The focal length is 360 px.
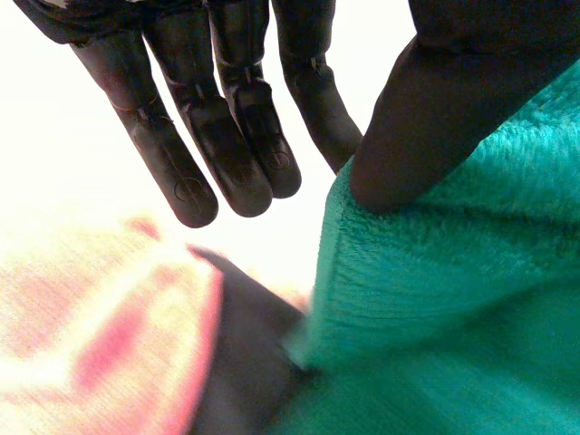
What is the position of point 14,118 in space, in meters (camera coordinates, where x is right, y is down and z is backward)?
(-0.346, -0.129, -0.443)

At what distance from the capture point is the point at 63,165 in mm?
470

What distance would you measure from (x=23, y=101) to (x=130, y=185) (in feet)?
0.524

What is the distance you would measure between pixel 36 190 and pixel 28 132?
7.4 centimetres

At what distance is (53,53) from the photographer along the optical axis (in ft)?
1.483

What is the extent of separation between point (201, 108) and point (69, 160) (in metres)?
0.427

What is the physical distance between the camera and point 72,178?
1.563 ft

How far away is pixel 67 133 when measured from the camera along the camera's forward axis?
0.468 m

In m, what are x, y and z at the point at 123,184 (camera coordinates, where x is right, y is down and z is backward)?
(-0.237, -0.051, -0.503)

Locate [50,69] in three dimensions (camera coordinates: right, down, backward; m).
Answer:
(-0.309, -0.194, -0.452)

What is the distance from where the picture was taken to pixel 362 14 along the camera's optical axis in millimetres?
640

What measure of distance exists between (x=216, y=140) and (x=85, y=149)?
0.427 metres

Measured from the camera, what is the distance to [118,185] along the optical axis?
0.501 m

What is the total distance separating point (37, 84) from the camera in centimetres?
44.8

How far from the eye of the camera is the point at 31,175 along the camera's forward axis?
0.456 metres

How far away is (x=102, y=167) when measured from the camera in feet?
1.608

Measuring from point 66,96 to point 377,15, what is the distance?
539 millimetres

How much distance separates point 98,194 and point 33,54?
18.7 cm
